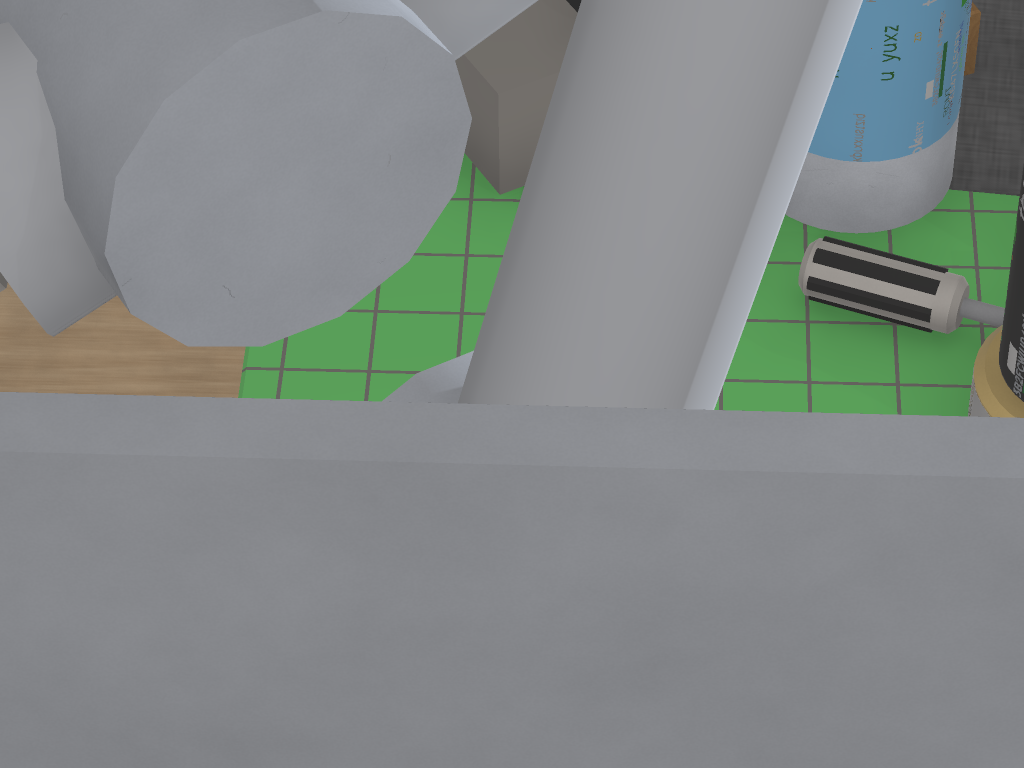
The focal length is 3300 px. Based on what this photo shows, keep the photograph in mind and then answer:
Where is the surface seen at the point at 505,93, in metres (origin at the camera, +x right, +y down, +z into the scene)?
(-0.003, -0.122, 1.391)

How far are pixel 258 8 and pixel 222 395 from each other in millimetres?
1673

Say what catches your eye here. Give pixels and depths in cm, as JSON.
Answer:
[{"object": "screwdriver", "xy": [890, 287], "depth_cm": 135.4}]

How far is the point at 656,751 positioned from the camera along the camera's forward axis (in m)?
0.850

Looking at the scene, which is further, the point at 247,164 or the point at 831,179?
the point at 831,179

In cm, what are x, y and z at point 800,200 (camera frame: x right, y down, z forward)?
(12.3, -7.8, 140.6)

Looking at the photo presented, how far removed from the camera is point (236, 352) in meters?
2.493

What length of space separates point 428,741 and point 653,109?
211mm

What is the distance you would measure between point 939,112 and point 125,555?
653 mm

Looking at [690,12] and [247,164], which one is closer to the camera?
[247,164]

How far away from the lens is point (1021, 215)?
1.236 m

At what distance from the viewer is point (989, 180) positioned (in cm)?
143.3

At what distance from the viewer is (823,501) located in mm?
782

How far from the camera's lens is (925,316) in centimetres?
135.1

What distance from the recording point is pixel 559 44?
1.412 meters

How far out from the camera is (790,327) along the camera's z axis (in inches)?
53.91

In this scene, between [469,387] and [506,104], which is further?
[506,104]

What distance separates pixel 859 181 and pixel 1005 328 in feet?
0.441
